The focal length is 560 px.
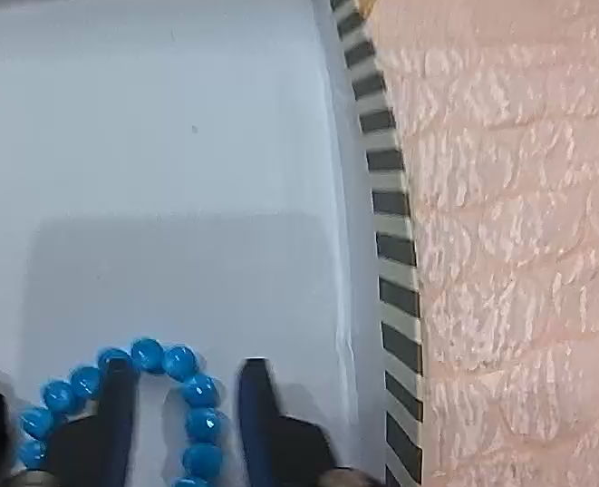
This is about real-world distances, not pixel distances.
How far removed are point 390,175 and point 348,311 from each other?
0.041m

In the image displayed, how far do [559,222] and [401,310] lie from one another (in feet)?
0.286

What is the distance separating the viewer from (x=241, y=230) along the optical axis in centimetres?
16.5

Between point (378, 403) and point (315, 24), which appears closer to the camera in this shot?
point (378, 403)

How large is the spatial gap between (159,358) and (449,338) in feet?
0.275

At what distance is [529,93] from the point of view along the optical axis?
0.200 m

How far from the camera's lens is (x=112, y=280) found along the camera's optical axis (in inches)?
6.11

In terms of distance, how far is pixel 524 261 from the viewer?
0.563ft

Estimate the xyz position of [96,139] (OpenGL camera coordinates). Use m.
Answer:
(-0.066, 0.035, -0.173)

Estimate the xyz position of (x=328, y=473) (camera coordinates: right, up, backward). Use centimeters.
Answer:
(0.6, -3.5, -8.0)

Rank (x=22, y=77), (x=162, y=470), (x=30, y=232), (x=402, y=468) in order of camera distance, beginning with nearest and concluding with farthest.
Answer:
1. (x=402, y=468)
2. (x=162, y=470)
3. (x=30, y=232)
4. (x=22, y=77)

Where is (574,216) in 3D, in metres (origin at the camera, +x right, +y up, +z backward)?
(0.098, 0.009, -0.181)

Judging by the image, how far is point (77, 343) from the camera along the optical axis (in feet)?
0.483

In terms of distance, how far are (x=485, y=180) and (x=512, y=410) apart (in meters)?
0.075

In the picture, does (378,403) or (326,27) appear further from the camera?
(326,27)

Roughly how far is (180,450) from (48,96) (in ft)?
0.422

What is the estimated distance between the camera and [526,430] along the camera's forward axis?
0.150 m

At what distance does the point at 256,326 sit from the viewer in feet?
0.504

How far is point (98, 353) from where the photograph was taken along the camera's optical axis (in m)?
0.147

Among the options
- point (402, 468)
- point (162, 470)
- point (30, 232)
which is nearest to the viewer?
point (402, 468)

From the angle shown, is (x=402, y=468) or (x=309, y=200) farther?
(x=309, y=200)

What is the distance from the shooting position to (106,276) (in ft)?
0.511

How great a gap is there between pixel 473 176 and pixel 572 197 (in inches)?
1.56
